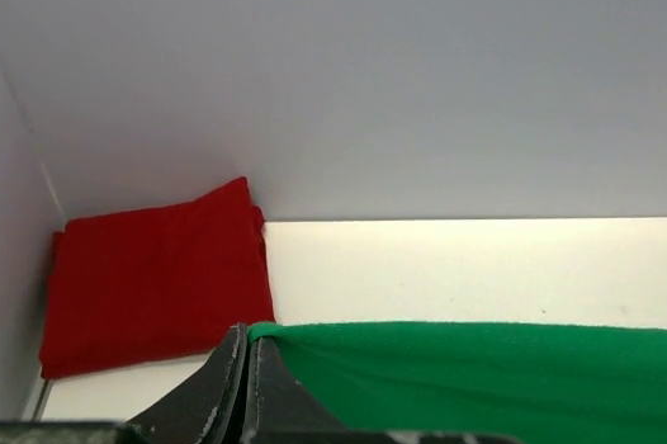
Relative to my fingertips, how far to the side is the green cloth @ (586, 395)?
right by 96 millimeters

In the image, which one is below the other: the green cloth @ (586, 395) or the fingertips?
the green cloth @ (586, 395)

